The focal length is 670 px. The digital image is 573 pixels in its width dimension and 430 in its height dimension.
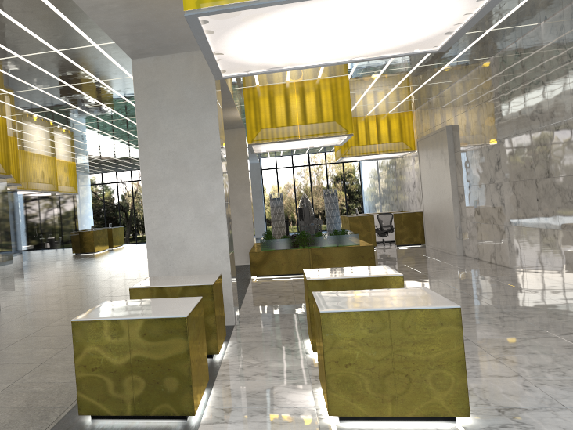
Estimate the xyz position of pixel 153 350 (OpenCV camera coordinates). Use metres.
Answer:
(-1.39, 1.45, 7.04)

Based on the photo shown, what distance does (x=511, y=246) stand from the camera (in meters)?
20.8

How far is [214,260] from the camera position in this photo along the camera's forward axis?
1309 centimetres

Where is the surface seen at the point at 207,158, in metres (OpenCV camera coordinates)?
(-1.51, -1.09, 13.06)

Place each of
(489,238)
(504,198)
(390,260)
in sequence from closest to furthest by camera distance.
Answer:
(504,198)
(489,238)
(390,260)

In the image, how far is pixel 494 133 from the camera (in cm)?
2131

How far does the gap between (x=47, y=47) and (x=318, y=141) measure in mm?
10748

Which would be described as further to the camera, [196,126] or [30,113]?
[30,113]

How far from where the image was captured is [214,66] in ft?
29.2

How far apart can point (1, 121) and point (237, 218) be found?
1009cm

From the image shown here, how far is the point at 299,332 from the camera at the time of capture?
1218 centimetres

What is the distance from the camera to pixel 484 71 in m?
21.6

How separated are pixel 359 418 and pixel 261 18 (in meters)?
4.16

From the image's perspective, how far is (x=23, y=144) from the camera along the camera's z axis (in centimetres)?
2861

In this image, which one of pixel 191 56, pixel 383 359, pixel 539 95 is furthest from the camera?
pixel 539 95

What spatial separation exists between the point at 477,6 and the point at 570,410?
418 cm

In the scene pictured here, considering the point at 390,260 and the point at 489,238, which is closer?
the point at 489,238

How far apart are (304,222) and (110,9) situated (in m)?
15.8

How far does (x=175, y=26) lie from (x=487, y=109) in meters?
13.0

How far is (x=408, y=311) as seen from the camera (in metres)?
7.07

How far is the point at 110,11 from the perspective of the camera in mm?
9768

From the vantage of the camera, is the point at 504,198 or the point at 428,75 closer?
the point at 504,198

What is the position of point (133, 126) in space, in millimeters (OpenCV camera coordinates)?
(-6090, -3621, 26718)
